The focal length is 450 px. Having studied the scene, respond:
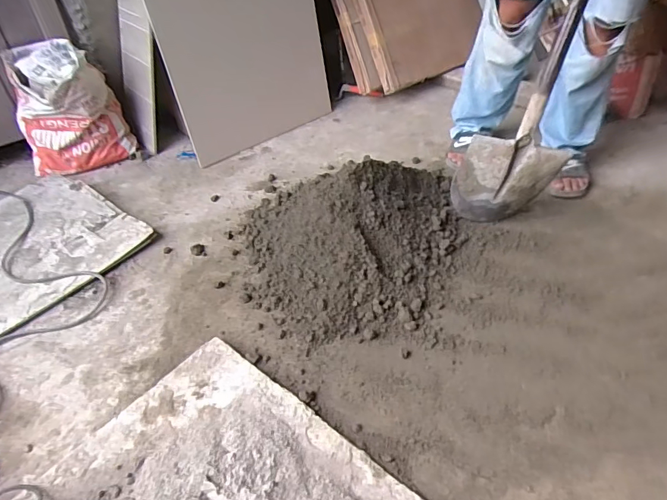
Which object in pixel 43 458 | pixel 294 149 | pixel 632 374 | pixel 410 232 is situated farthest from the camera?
pixel 294 149

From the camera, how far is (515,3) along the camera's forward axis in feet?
3.582

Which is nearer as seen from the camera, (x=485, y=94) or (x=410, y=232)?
(x=410, y=232)

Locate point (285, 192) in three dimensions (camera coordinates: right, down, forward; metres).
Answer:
(-0.145, -0.173, 1.356)

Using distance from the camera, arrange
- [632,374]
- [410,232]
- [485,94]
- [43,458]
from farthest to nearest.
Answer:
[485,94], [410,232], [632,374], [43,458]

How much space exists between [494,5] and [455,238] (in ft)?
1.908

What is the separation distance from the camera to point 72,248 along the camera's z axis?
1167mm

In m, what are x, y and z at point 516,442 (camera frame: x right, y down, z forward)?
(0.311, 0.326, 0.779)

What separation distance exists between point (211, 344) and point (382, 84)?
4.020 feet

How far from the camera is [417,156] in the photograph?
147.3 cm

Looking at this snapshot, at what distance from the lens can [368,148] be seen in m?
1.540

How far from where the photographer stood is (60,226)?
1.240m

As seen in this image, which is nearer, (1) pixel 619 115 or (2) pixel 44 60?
(2) pixel 44 60

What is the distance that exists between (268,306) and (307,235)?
0.190 meters

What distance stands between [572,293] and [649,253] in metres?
0.251

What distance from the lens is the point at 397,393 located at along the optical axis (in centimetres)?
85.4

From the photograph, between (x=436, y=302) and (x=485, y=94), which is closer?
(x=436, y=302)

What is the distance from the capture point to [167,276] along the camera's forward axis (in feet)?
3.620

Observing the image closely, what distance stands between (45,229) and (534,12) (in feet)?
4.532

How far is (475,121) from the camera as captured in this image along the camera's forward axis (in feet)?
4.555

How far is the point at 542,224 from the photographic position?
1192 mm

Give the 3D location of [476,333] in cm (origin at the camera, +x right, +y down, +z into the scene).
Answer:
(29.7, 17.4, 94.7)

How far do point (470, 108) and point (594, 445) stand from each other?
96.6 cm
